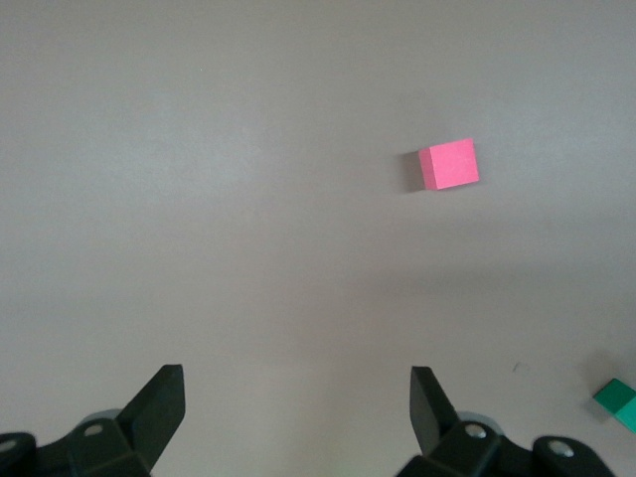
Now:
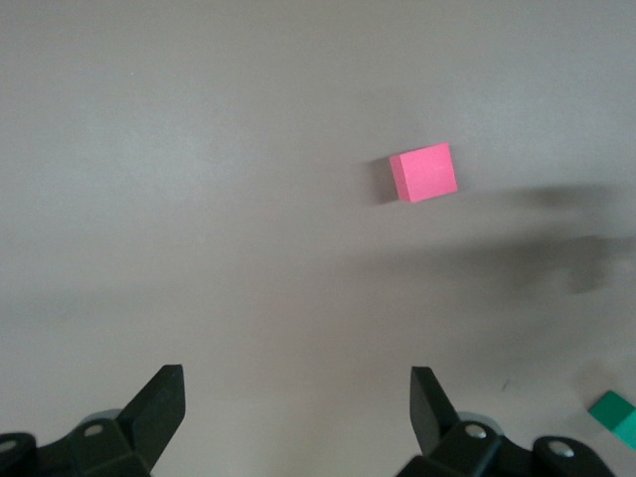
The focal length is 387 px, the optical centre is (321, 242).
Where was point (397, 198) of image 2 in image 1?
[423, 187]
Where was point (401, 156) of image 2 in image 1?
[431, 148]
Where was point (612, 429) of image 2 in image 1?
[615, 413]
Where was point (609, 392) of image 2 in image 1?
[614, 379]
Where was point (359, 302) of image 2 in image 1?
[385, 281]
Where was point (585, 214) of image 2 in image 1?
[594, 211]
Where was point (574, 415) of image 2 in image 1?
[580, 401]
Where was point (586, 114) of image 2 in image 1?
[597, 121]
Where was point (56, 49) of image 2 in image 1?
[140, 47]
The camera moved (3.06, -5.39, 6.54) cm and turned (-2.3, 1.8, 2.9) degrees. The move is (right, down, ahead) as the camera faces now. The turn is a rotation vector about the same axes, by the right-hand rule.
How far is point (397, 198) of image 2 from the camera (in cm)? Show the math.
Match in image 1: (423, 187)
Lens distortion: small
With the camera's turn undone = (423, 187) rotated by (2.3, -1.8, -2.9) degrees = (407, 167)
Shift in y = 167 - 198 = -31 px
Pixels from centre = 167 - 242 = -75 px
Depth = (focal length * move down - pixels from centre * move ahead) / shift = (387 * (-5.39) - (-75) * 6.54) / (-31) = (-2085.93 - (-490.5)) / (-31) = -1595.43 / (-31) = 51.5 cm
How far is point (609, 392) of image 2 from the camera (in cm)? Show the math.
Match in image 1: (614, 379)
Lens distortion: small
With the camera's turn undone = (614, 379) rotated by (2.3, -1.8, -2.9) degrees = (598, 345)
Shift in y = 345 - 392 = -47 px
Pixels from centre = 345 - 242 = 103 px
Depth = (focal length * move down - pixels from centre * move ahead) / shift = (387 * (-5.39) - 103 * 6.54) / (-47) = (-2085.93 - 673.62) / (-47) = -2759.55 / (-47) = 58.7 cm
